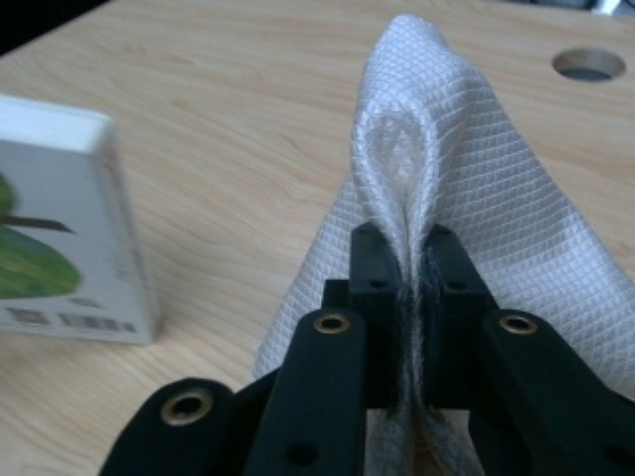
Q: At what distance from the camera does the box at 26,217 appear, in centimeters?
A: 16.5cm
Q: Which of point 16,455 and point 516,183 is the camera farther from?
A: point 16,455
Q: Which is farther from the spot the photo was taken from, point 280,256 or point 387,367?
A: point 280,256
Q: i need the depth for point 630,151
(in centimeters)
A: 23.7cm
